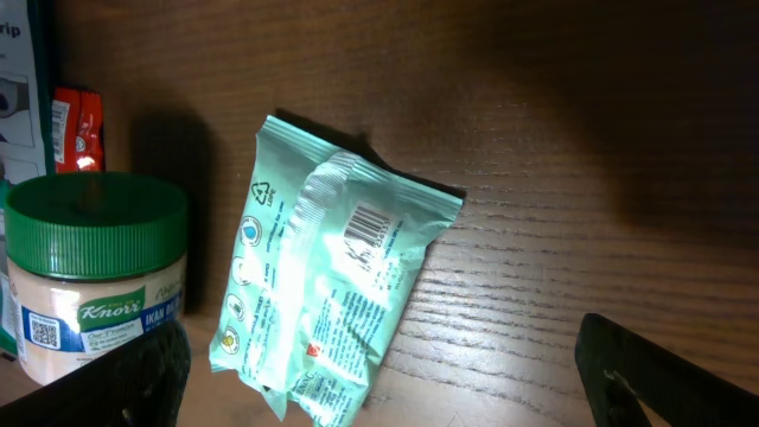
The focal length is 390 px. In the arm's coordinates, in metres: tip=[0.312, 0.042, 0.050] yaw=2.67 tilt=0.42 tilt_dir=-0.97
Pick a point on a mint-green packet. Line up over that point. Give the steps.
Mint-green packet: pixel (340, 224)
Spot straight below the gripper: (435, 266)
Error right in the image ≈ -0.032 m
Error up in the image ≈ 0.019 m
Image right, in the arm's axes = (cos(yaw), sin(yaw)) = (cos(2.67), sin(2.67)) = (-0.891, 0.454)
Image up, in the arm's axes = (-sin(yaw), cos(yaw)) = (-0.454, -0.891)
Move = error right × image right + error up × image up = -0.032 × (-0.891, 0.454) + 0.019 × (-0.454, -0.891) = (0.020, -0.031) m
Target = tip + move = (0.312, 0.042) + (0.020, -0.031) = (0.332, 0.011) m
Length of the move = √(0.020² + (-0.031)²) = 0.037 m
Already lined up (within 0.02 m)? 0.037 ≥ 0.02, so no
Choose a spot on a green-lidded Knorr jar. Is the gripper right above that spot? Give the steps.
Green-lidded Knorr jar: pixel (96, 224)
Spot straight below the gripper: (435, 266)
Error right in the image ≈ -0.120 m
Error up in the image ≈ 0.017 m
Image right, in the arm's axes = (cos(yaw), sin(yaw)) = (cos(2.67), sin(2.67)) = (-0.891, 0.454)
Image up, in the arm's axes = (-sin(yaw), cos(yaw)) = (-0.454, -0.891)
Move = error right × image right + error up × image up = -0.120 × (-0.891, 0.454) + 0.017 × (-0.454, -0.891) = (0.099, -0.070) m
Target = tip + move = (0.312, 0.042) + (0.099, -0.070) = (0.411, -0.028) m
Length of the move = √(0.099² + (-0.070)²) = 0.121 m
Lined up (within 0.02 m)? 0.121 ≥ 0.02, so no
